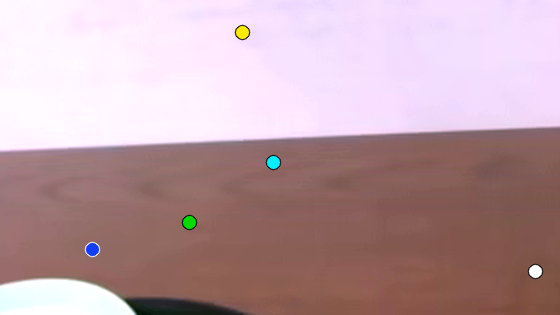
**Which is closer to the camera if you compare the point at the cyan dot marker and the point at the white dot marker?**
point at the white dot marker

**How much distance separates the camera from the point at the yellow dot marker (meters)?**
0.64

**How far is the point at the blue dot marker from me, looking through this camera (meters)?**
0.56

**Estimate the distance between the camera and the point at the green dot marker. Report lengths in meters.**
0.58

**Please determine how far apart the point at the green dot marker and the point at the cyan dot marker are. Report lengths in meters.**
0.14

